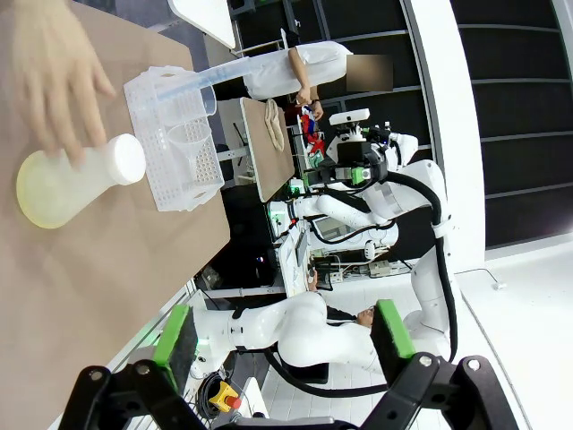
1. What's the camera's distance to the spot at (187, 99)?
70.5 centimeters
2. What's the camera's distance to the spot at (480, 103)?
400.5 centimeters
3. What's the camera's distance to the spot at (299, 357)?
69.2 centimeters
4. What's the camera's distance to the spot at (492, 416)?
6.8 centimeters
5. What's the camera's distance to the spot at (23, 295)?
29.0 centimeters
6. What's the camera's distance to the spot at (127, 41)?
54.6 centimeters
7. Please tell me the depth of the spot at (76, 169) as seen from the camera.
29.2 centimeters
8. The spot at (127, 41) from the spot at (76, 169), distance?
42.2 centimeters
